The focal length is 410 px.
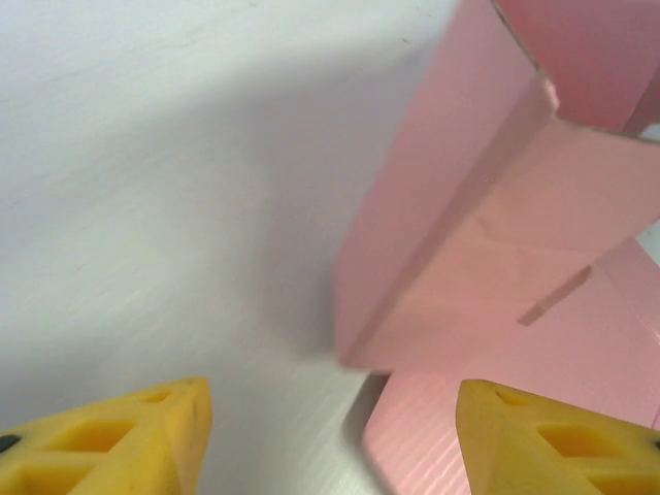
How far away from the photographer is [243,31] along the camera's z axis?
197 millimetres

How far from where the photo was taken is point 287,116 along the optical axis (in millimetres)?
183

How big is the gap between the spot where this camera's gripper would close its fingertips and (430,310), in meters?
0.031

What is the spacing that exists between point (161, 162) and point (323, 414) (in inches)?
4.23

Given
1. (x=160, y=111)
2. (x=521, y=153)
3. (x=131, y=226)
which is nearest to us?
(x=521, y=153)

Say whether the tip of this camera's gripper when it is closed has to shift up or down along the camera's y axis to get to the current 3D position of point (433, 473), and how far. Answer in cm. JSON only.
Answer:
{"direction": "down", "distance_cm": 4.3}

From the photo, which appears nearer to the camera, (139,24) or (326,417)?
(326,417)

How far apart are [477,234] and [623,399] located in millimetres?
166

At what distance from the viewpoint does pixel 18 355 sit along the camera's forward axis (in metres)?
0.110

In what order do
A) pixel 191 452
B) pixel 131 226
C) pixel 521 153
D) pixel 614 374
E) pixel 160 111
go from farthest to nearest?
pixel 614 374 → pixel 160 111 → pixel 131 226 → pixel 191 452 → pixel 521 153

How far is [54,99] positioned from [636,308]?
0.285 meters

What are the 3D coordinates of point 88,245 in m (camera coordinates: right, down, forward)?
(-0.077, -0.001, 0.129)

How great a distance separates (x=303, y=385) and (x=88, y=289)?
7.4cm

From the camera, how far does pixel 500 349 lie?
169 mm

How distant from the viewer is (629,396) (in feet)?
0.606

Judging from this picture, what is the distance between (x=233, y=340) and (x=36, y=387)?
5.4cm

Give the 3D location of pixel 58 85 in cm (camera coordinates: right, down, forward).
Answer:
(-10.0, -6.1, 14.9)

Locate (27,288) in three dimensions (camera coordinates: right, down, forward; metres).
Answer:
(-0.088, 0.012, 0.118)

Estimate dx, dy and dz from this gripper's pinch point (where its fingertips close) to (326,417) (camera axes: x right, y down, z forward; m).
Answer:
(-0.002, 0.021, 0.040)

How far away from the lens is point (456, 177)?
0.250 ft

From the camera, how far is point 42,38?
0.509 ft

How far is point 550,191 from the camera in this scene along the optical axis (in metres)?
0.070

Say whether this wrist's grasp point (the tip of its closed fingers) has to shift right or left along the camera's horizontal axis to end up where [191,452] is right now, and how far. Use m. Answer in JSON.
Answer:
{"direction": "left", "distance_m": 0.030}

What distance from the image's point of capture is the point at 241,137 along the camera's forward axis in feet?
0.554

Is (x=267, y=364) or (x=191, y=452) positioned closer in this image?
(x=191, y=452)

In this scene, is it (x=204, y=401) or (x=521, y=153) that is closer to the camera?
(x=521, y=153)

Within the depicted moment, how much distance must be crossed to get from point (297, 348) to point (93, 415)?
0.074 meters
